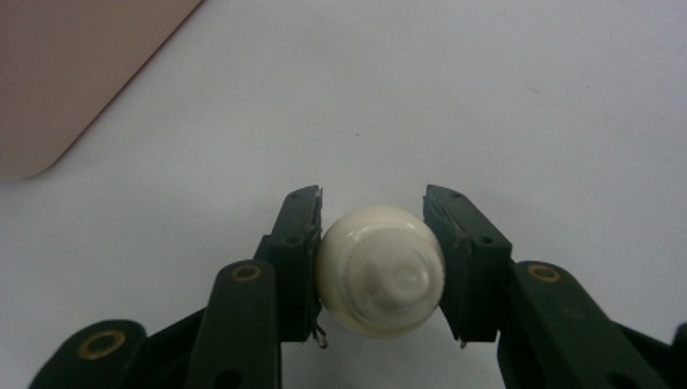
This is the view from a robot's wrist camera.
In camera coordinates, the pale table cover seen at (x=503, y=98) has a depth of 14.4 cm.
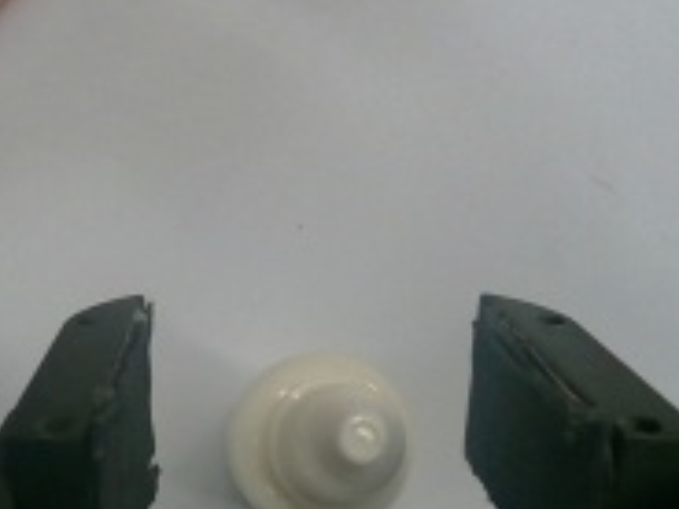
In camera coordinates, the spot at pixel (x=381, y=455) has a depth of 18.1 cm.
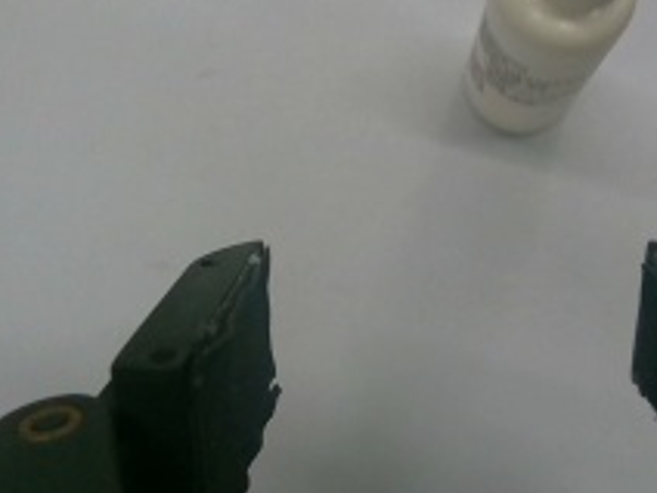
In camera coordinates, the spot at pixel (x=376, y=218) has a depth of 18.0 cm.
